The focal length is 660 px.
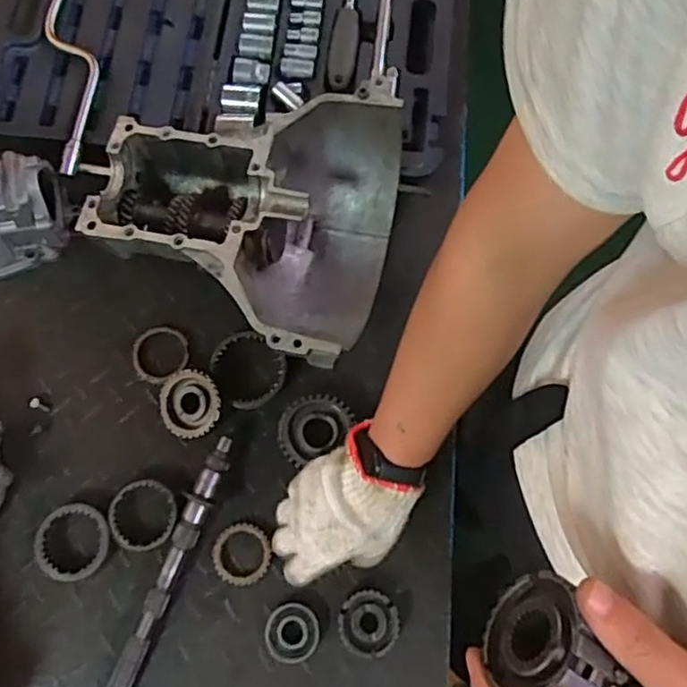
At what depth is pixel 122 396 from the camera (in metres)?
0.70

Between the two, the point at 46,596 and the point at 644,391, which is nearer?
the point at 644,391

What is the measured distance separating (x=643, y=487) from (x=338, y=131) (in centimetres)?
51.1

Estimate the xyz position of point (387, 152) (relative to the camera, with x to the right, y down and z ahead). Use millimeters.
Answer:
(48, -209, 707)

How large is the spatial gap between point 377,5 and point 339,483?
580mm

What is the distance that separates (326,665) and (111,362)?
1.228ft

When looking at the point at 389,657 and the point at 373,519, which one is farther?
the point at 389,657

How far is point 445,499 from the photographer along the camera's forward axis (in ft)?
2.28

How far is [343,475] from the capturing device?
56.7 centimetres

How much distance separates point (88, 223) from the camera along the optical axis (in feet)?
2.15

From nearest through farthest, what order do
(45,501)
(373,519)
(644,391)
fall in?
1. (644,391)
2. (373,519)
3. (45,501)

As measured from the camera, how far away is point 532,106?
0.30 meters

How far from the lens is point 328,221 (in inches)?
29.31

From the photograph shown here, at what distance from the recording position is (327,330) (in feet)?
2.24

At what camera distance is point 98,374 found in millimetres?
711

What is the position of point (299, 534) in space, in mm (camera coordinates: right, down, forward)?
(-39, 162, 578)

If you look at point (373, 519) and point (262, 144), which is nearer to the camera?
point (373, 519)

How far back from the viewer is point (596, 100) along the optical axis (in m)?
0.27

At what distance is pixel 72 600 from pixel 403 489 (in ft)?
1.20

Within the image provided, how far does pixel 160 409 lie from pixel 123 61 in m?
0.44

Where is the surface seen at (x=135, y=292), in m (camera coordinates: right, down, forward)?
(-0.235, -0.059, 0.735)

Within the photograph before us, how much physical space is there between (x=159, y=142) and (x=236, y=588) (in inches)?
18.12

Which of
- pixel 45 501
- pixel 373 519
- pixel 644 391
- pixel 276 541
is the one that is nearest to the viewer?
pixel 644 391
